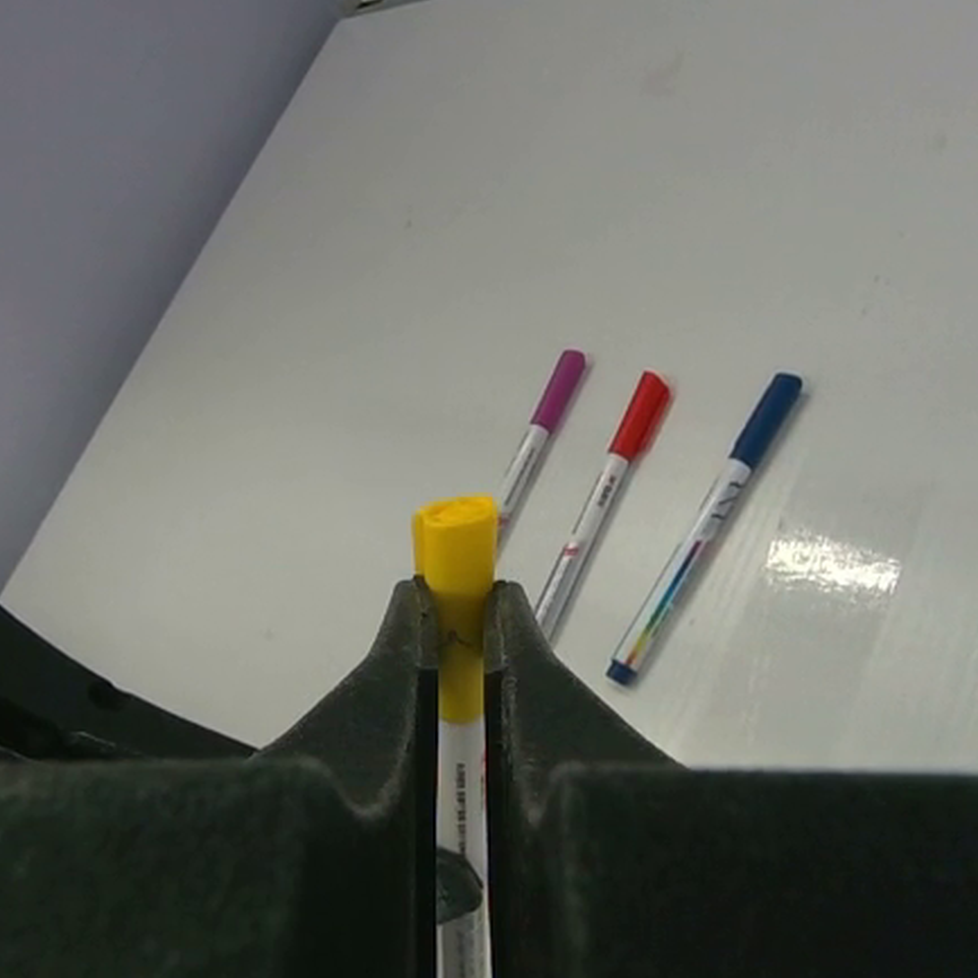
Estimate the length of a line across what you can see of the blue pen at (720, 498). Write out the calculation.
Physical size ~ 14.0 cm
Endpoints: (615, 681), (792, 376)
Apparent size = sqrt((792 - 615)**2 + (681 - 376)**2) = 353 px
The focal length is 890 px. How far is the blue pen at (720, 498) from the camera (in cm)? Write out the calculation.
Depth = focal length * physical size / apparent size = 890 * 14.0 / 353 = 35.3 cm
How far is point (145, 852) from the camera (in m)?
0.03
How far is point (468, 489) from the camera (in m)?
0.44
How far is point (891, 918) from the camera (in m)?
0.03
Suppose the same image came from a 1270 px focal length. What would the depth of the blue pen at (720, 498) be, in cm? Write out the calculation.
Depth = focal length * physical size / apparent size = 1270 * 14.0 / 353 = 50.4 cm
